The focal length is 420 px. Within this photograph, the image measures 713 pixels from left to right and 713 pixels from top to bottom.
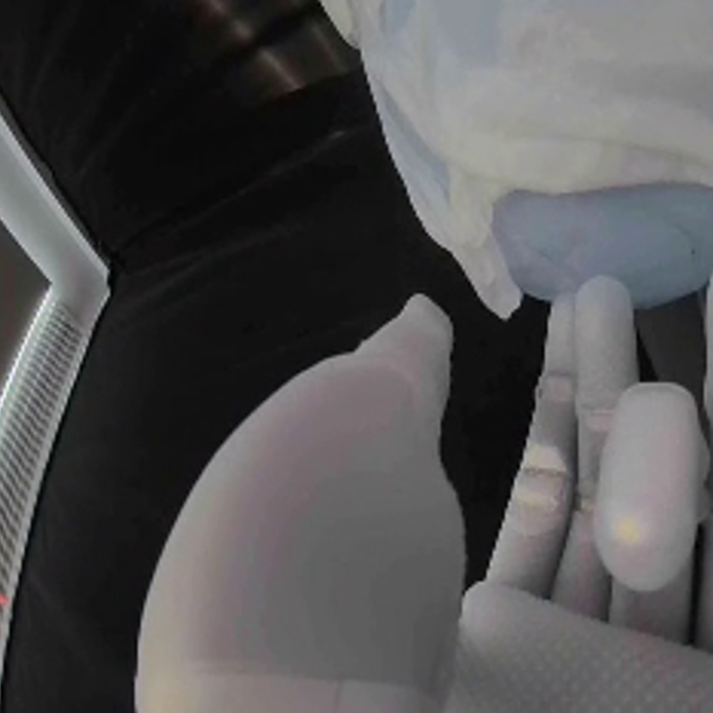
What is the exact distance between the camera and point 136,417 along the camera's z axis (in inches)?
43.94

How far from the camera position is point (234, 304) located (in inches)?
44.53

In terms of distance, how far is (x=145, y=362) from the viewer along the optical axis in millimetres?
1212

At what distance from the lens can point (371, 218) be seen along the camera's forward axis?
1033 millimetres

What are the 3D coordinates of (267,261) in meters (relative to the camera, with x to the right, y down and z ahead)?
(-0.249, -0.209, 1.150)

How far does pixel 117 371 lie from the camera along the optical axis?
1.27 meters

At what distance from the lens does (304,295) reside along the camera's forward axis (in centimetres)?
101.8

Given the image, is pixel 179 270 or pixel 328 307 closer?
pixel 328 307

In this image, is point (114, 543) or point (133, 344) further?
point (133, 344)

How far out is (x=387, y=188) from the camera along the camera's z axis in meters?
1.06

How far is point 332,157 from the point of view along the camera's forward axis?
1.25 meters

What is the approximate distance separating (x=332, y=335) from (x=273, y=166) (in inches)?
25.07

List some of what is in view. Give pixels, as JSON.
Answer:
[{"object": "mask", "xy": [595, 1]}]

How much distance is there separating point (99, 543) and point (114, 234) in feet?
3.15

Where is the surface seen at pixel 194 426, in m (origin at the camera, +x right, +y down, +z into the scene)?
(-0.401, 0.130, 0.993)

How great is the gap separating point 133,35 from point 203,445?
3.250 feet

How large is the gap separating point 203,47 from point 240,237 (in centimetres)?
47.3
